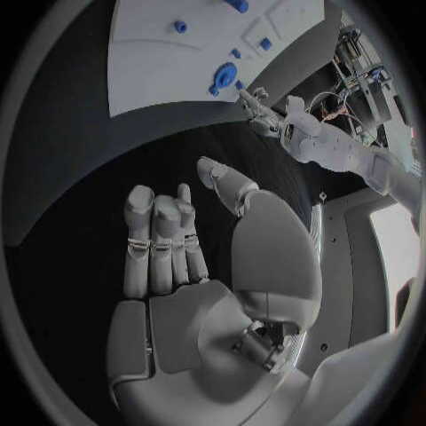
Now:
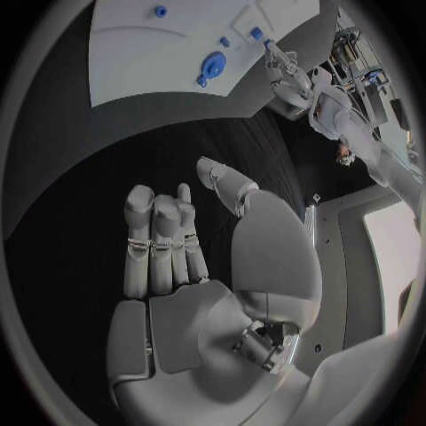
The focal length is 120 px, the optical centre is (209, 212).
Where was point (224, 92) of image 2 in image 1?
[234, 99]
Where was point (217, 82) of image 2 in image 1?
[228, 91]
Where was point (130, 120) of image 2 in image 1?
[146, 128]
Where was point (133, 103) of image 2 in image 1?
[151, 112]
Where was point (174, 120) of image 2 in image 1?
[187, 126]
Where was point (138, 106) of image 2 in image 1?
[155, 115]
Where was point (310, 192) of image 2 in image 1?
[316, 191]
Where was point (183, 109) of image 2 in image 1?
[195, 116]
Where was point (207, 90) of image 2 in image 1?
[218, 99]
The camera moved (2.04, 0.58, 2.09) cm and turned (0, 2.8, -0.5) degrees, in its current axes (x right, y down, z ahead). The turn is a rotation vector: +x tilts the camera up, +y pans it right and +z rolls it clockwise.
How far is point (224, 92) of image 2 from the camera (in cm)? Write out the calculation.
Same point in image 1: (234, 99)
Lens distortion: too large to triangulate
Estimated depth ~ 30.7 cm
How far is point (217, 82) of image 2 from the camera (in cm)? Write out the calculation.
Same point in image 1: (228, 91)
Lens distortion: too large to triangulate
Estimated depth ~ 25.1 cm
